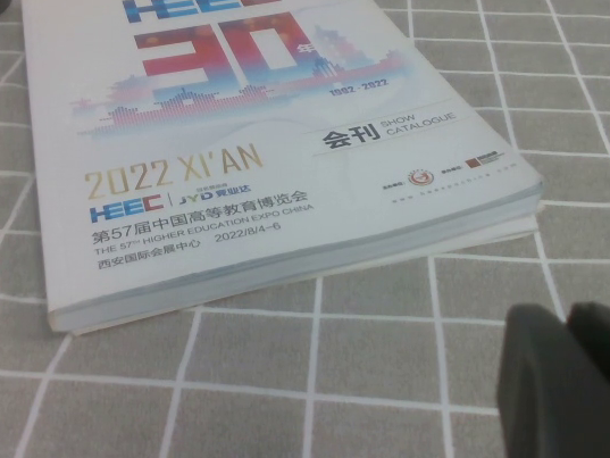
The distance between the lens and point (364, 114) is 35 cm.
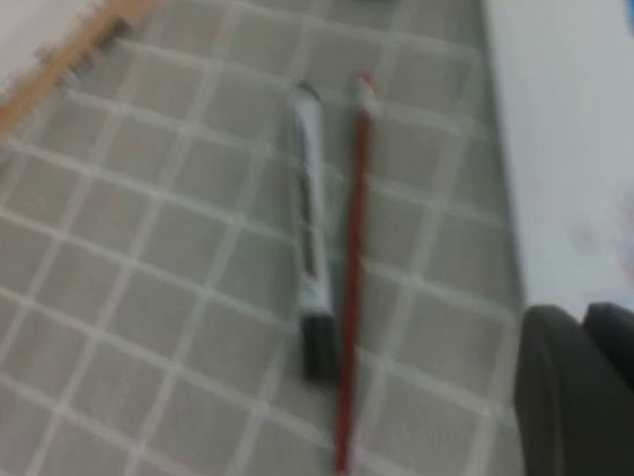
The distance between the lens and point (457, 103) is 34 cm.
